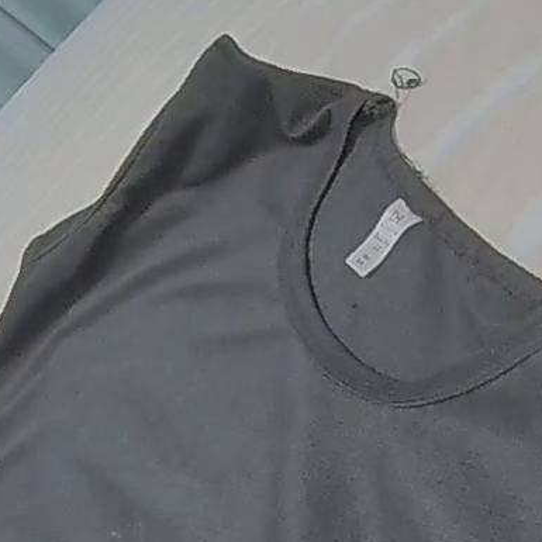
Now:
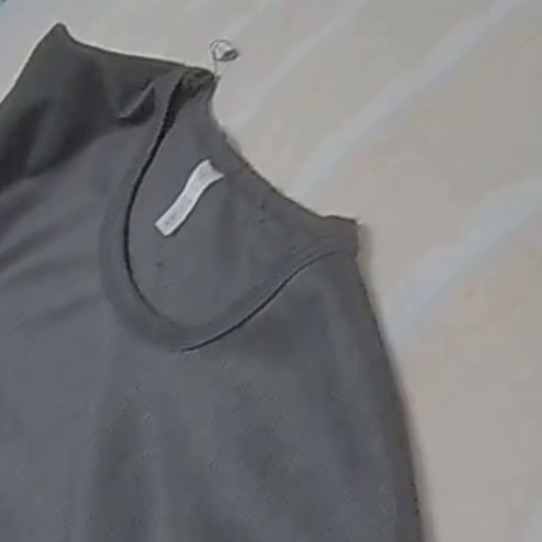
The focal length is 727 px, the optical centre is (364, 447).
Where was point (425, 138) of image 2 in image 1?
out of view
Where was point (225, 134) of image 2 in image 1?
[418, 172]
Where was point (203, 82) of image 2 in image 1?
[383, 109]
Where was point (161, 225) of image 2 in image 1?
[352, 264]
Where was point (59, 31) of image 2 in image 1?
[226, 43]
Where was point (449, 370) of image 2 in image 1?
out of view
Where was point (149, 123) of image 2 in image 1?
[323, 146]
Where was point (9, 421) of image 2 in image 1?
[184, 451]
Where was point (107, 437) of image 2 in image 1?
[310, 488]
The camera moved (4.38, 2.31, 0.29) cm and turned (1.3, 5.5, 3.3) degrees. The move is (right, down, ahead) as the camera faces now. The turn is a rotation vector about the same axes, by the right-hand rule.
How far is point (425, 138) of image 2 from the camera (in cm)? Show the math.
Match in image 1: out of view, so can't triangulate
Depth ≈ 20.4 cm
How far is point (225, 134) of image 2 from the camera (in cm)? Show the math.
Match in image 1: (418, 172)
Lens distortion: too large to triangulate
Depth ≈ 27.7 cm
